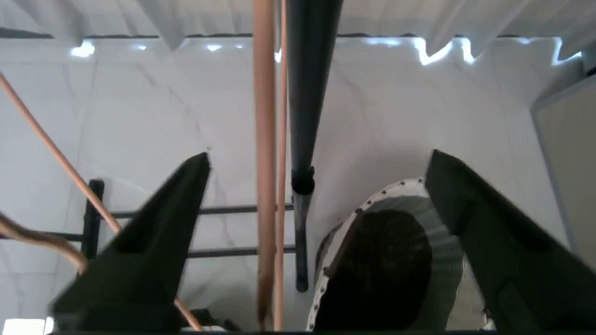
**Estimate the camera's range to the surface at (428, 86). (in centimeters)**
116.5 centimeters.

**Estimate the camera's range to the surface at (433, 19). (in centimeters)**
108.3 centimeters.

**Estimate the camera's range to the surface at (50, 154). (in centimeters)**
107.7 centimeters.

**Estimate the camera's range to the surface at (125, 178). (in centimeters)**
107.3 centimeters.

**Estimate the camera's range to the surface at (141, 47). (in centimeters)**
119.4 centimeters.

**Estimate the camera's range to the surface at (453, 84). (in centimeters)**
116.9 centimeters.

